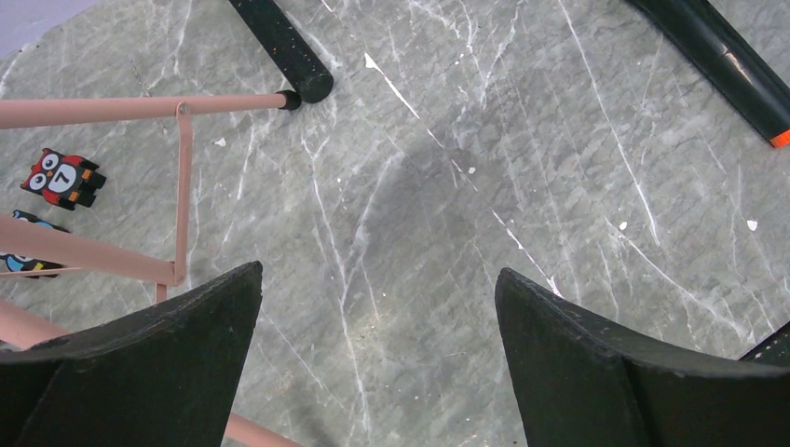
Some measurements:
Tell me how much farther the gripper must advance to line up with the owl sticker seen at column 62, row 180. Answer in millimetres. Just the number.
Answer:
207
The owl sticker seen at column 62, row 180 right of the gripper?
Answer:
nope
